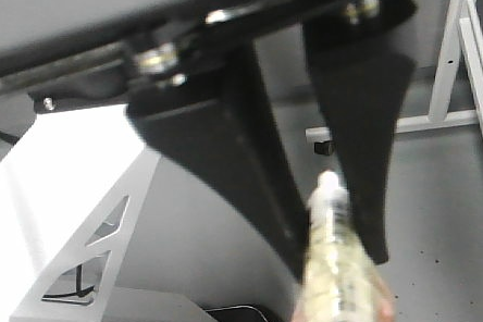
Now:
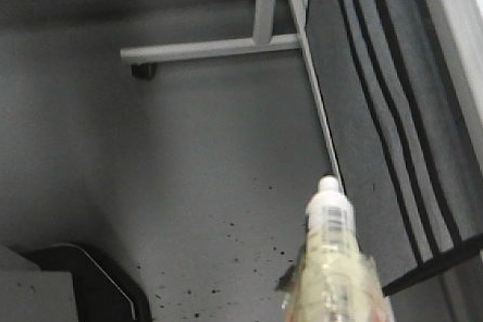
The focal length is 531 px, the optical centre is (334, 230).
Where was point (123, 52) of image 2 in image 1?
[308, 131]
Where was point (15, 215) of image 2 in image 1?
[208, 276]
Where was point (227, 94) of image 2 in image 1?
[399, 168]
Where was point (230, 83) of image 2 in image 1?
[402, 158]
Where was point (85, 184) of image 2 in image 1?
[267, 251]
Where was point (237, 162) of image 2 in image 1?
[405, 235]
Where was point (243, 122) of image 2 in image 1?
[413, 195]
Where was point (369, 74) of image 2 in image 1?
out of view
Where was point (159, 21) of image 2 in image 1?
hidden
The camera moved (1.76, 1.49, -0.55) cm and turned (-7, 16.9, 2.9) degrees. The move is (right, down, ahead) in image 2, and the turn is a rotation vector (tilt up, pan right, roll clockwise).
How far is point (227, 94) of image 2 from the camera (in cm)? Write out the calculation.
Same point in image 1: (399, 168)
Lens distortion: small
Without the rotation = (399, 168) rotated by (7, -16.9, -2.9) degrees = (236, 100)
Shift in x = 236 - 227 = 9 px, too small to triangulate
Depth by eye ≈ 117.3 cm
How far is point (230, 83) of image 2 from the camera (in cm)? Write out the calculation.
Same point in image 1: (402, 158)
Lens distortion: small
Without the rotation = (402, 158) rotated by (7, -16.9, -2.9) degrees = (238, 90)
Shift in x = 238 - 230 = 8 px, too small to triangulate
Depth by eye ≈ 117.9 cm
